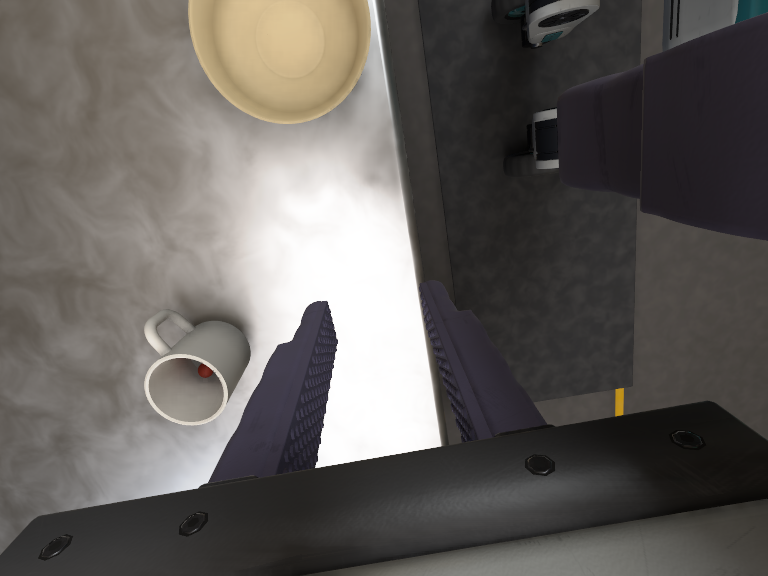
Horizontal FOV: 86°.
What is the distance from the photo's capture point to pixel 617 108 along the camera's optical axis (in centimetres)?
8.0

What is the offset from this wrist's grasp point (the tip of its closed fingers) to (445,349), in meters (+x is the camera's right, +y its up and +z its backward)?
(0.023, -0.007, 0.074)

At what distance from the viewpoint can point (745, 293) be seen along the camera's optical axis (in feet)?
4.589

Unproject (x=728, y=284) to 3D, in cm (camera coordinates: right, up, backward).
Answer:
(116.5, 1.2, -138.7)

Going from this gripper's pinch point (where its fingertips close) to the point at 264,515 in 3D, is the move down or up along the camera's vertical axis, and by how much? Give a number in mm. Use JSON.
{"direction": "down", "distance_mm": 25}

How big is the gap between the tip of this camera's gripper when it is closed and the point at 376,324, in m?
0.275

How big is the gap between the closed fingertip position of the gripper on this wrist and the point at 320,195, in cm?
25.9

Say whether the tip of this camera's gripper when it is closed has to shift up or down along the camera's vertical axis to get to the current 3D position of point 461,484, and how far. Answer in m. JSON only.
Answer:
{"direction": "down", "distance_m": 0.019}

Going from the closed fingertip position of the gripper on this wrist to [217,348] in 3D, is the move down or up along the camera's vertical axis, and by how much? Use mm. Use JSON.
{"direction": "down", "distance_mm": 49}

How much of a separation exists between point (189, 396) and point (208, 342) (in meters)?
0.074

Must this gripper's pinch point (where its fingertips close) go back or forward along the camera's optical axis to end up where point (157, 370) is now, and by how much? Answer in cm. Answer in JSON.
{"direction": "forward", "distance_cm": 20.1}

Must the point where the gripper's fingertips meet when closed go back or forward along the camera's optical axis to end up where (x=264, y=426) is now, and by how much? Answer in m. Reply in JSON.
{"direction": "back", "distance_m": 0.098}

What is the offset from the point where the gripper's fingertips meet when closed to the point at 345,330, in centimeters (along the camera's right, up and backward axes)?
(-4.2, -3.7, -27.5)

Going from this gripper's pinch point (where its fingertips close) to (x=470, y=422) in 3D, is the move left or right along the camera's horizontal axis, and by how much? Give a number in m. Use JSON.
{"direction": "right", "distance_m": 0.024}

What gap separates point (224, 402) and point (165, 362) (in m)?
0.080

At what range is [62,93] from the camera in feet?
1.303

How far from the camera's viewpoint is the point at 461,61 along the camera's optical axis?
1145 millimetres

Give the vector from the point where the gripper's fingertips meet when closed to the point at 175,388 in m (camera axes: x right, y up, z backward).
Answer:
(-0.220, -0.095, -0.232)

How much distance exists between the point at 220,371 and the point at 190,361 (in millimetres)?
108

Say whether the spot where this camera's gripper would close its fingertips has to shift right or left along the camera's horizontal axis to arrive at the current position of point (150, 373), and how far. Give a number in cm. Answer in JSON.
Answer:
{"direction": "left", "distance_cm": 22.1}
